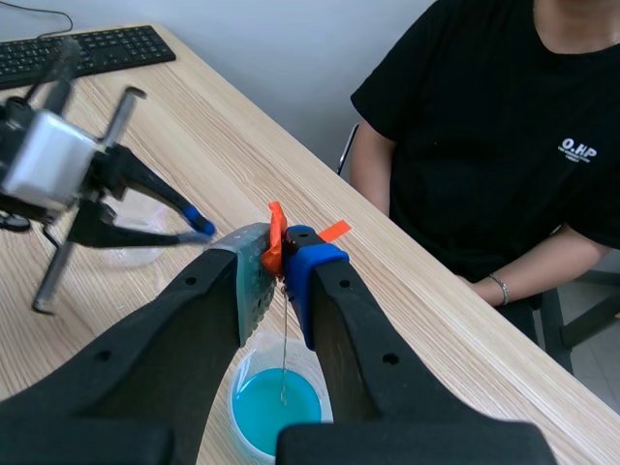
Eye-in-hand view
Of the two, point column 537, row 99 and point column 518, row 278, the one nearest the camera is point column 537, row 99.
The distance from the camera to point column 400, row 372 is 6.3 centimeters.
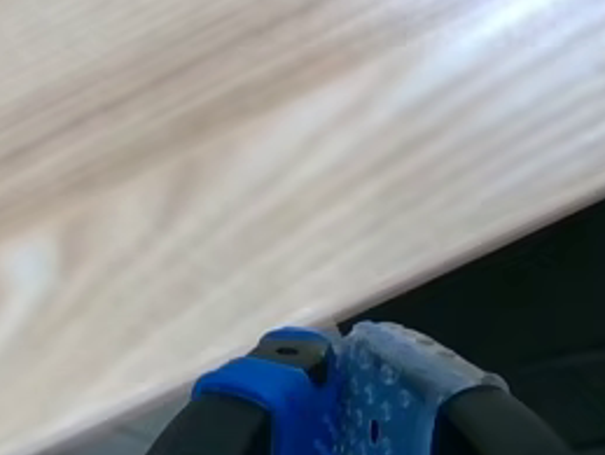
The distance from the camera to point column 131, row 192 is 16.1 centimeters.
